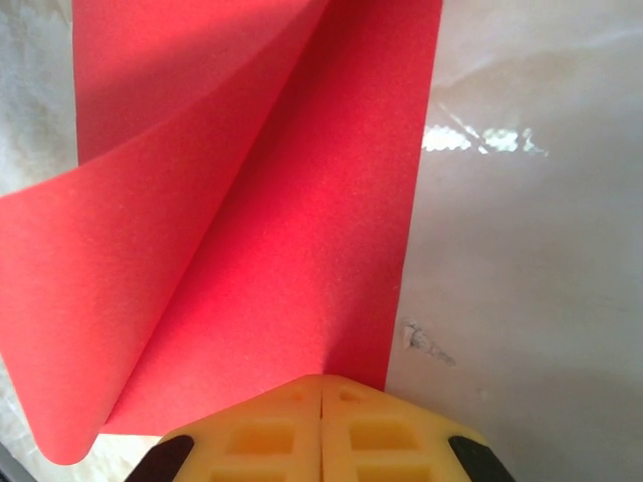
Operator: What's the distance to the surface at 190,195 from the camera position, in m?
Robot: Its depth is about 0.087 metres.
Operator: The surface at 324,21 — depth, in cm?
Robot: Its depth is about 6.8 centimetres.
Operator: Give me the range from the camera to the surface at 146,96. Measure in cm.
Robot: I'd say 10.2 centimetres.
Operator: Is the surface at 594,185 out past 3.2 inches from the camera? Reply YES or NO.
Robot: NO
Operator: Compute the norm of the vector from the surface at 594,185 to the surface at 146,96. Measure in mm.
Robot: Roughly 101 millimetres.
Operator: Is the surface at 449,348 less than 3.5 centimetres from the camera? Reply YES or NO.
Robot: NO
